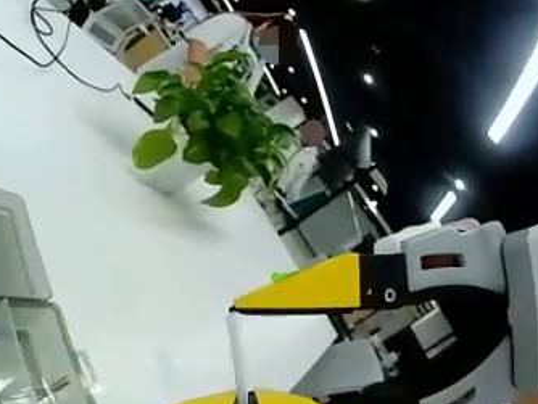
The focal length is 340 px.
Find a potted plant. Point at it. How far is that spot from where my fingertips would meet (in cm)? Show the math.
Where the fingertips would meet: at (252, 400), depth ≈ 11.6 cm
Potted plant: at (211, 118), depth ≈ 61.1 cm
Ahead = object depth − fingertip depth = 61.1 − 11.6 = 49.5 cm
Right of the fingertips ≈ -6.3 cm
Down from the fingertips ≈ -29.1 cm
Total distance = √(ahead² + right² + down²) = √(49.5² + (-6.3)² + (-29.1)²) = 57.8 cm
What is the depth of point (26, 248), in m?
0.255
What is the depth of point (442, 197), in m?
4.425
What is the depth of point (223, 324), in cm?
60.0
